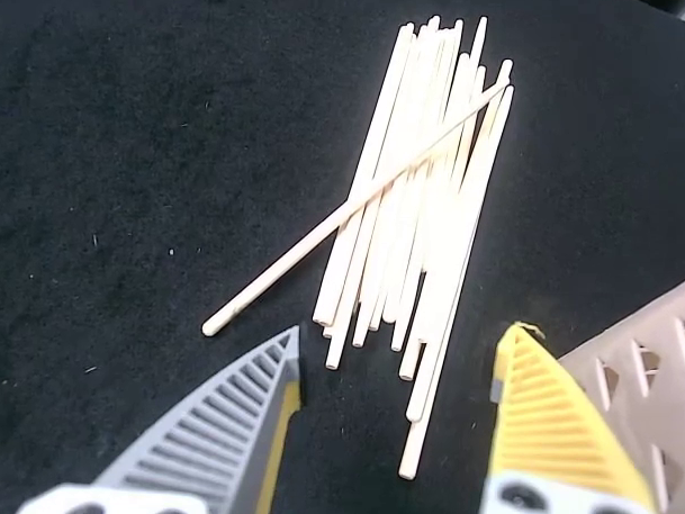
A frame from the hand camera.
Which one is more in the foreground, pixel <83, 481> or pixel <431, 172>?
Pixel <83, 481>

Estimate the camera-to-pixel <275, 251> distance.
8.5 in

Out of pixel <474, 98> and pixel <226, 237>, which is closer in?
Pixel <226, 237>

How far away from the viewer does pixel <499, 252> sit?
9.3 in

